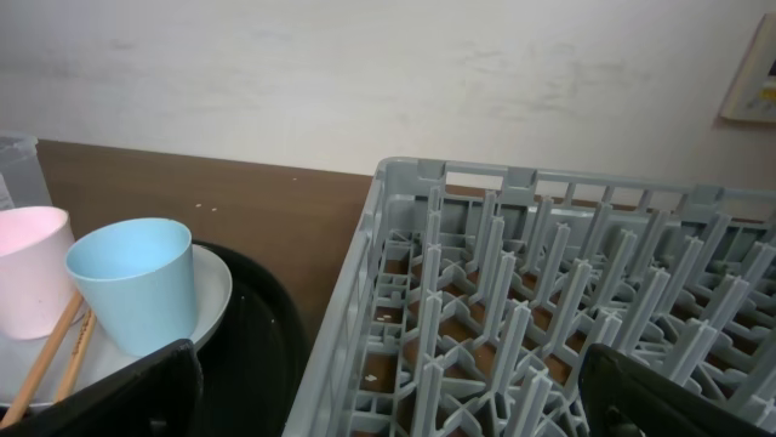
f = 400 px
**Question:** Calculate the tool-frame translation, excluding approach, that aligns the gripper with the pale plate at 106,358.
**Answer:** The alignment correction needed for the pale plate at 106,358 in the tool frame is 8 inches to the left and 6 inches down.

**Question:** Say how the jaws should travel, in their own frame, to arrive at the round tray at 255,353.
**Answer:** Measured from the fingertips in the end effector's frame, the round tray at 255,353 lies 4 inches to the left, 6 inches down and 6 inches forward.

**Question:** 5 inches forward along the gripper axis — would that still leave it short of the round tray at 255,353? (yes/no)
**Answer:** yes

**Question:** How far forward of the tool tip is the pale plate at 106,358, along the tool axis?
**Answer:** 6 inches from the fingertips.

